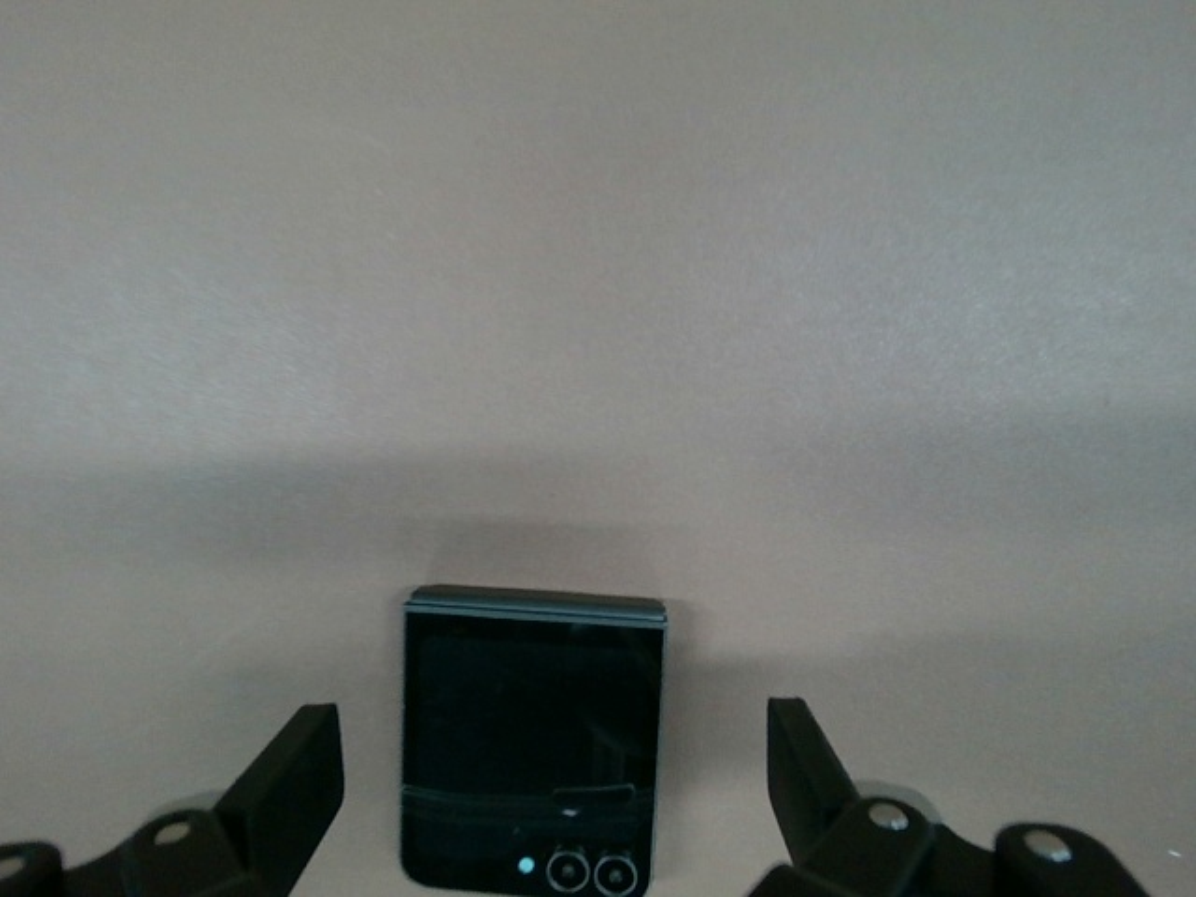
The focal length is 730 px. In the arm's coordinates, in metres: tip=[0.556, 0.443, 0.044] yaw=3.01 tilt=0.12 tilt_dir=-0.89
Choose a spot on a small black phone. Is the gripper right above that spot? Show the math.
Small black phone: at (529, 686)
Spot straight below the gripper: (569, 675)
Error right in the image ≈ -0.011 m
Error up in the image ≈ -0.003 m
Image right, in the arm's axes = (cos(yaw), sin(yaw)) = (cos(3.01), sin(3.01)) = (-0.991, 0.131)
Image up, in the arm's axes = (-sin(yaw), cos(yaw)) = (-0.131, -0.991)
Move = error right · image right + error up · image up = -0.011 · (-0.991, 0.131) + (-0.003) · (-0.131, -0.991) = (0.011, 0.002) m
New position = tip + move = (0.556, 0.443) + (0.011, 0.002) = (0.567, 0.445) m
Distance to move = √(0.011² + 0.002²) = 0.011 m
Lined up (within 0.02 m)? 0.011 < 0.02, so yes
